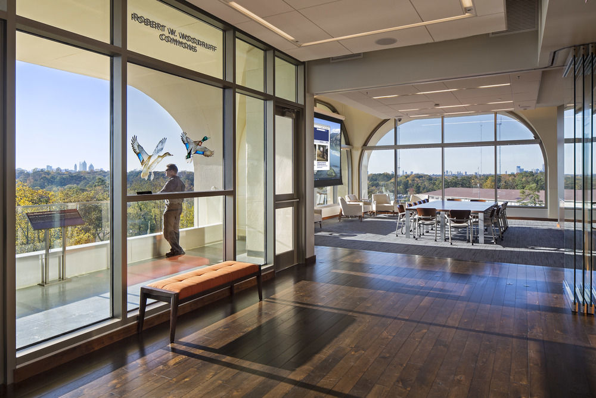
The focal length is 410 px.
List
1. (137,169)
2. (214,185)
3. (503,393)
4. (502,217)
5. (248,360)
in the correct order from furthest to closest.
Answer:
(502,217) > (214,185) > (137,169) > (248,360) > (503,393)

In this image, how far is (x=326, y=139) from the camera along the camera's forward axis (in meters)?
12.4

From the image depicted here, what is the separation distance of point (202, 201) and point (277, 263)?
6.79ft

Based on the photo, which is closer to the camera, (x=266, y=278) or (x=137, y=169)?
(x=137, y=169)

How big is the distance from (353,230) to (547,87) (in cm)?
615

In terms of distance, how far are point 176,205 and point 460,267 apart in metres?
5.09

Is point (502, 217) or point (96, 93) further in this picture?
point (502, 217)

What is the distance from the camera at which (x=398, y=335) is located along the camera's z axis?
13.5 feet

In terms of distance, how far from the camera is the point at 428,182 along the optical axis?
16812 mm

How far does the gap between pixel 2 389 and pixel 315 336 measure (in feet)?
8.45

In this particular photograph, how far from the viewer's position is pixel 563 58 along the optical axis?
560cm

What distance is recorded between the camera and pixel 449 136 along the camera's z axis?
53.2ft

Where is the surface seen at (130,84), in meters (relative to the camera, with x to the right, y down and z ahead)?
(-1.75, -1.19, 4.28)

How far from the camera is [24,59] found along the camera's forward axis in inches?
133

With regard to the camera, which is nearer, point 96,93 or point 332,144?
point 96,93

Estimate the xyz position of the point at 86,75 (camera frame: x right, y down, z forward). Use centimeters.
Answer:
(-201, -118, 391)

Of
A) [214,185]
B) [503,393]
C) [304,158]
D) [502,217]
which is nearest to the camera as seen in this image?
[503,393]

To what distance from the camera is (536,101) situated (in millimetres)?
10625

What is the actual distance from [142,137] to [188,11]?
5.63 feet

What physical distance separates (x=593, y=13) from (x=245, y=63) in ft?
13.8

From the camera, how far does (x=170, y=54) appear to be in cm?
474

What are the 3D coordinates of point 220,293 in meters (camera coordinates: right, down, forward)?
(-1.02, 1.25, 5.41)

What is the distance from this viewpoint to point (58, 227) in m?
3.71
